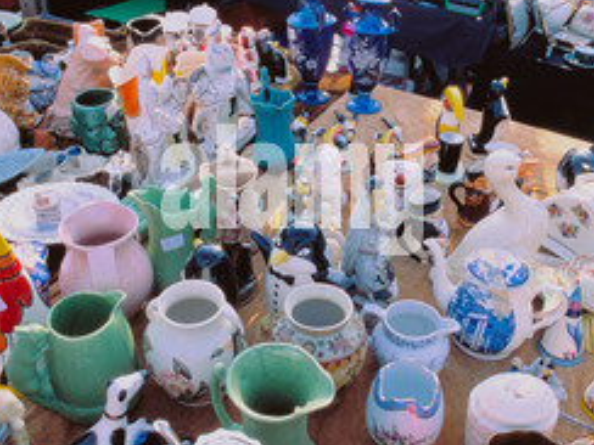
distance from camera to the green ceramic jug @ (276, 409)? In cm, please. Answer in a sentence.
The green ceramic jug @ (276, 409) sits about 90.1 cm away.

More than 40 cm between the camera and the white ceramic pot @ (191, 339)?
Yes.

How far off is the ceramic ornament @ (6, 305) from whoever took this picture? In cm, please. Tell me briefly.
Approximately 98.9 cm.

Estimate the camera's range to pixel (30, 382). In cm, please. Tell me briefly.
About 95.4 cm from the camera.

